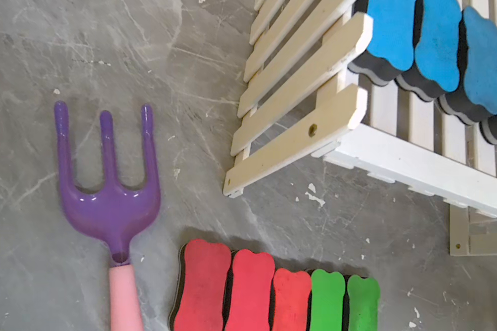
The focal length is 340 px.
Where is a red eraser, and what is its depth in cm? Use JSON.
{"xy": [249, 329], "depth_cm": 27.0}
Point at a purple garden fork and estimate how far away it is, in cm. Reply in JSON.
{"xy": [114, 214], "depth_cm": 25.6}
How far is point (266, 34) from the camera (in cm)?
29.4
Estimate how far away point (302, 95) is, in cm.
20.4
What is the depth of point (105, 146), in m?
0.27
